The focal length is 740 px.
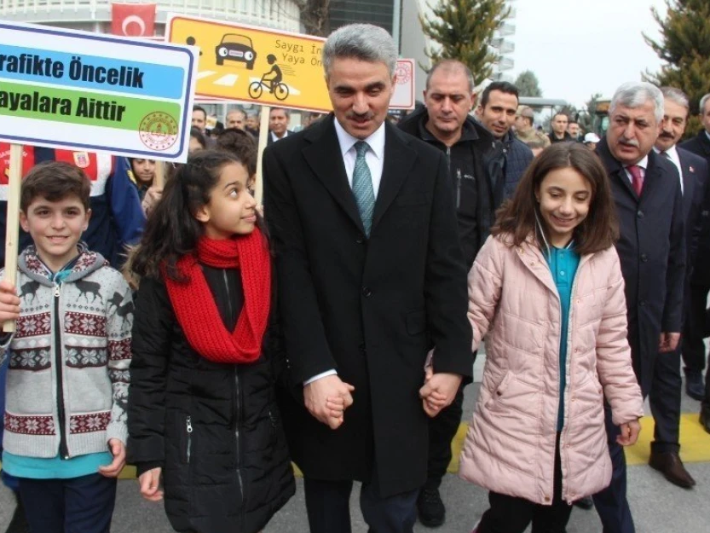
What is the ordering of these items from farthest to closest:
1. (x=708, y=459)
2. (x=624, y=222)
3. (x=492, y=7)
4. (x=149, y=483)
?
(x=492, y=7) → (x=708, y=459) → (x=624, y=222) → (x=149, y=483)

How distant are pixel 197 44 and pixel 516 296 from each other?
251cm

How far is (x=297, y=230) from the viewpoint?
2.30 metres

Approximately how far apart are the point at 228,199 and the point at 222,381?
56 cm

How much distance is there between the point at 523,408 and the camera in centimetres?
265

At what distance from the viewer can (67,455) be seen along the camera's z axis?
240 centimetres

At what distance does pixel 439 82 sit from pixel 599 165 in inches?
49.0

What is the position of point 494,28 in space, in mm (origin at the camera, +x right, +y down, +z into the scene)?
(4785, -8164, 25635)

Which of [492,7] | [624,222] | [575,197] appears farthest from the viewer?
[492,7]

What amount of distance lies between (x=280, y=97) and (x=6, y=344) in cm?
238

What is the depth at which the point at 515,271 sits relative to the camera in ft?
8.87

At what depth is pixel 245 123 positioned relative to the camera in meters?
11.3

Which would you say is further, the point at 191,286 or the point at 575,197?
the point at 575,197

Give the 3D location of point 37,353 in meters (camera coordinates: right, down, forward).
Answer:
(-1.05, 0.29, 2.41)

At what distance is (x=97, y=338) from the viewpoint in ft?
8.01

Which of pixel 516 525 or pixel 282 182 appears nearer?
pixel 282 182

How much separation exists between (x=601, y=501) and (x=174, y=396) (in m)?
1.85

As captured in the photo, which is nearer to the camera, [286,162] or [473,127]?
[286,162]

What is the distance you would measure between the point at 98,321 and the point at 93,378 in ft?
0.63

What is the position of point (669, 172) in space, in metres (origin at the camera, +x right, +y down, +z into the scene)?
(1.41, -0.42, 3.38)

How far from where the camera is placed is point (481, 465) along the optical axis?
2697 mm

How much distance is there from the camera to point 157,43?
248 cm

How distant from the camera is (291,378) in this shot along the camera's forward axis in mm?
2245
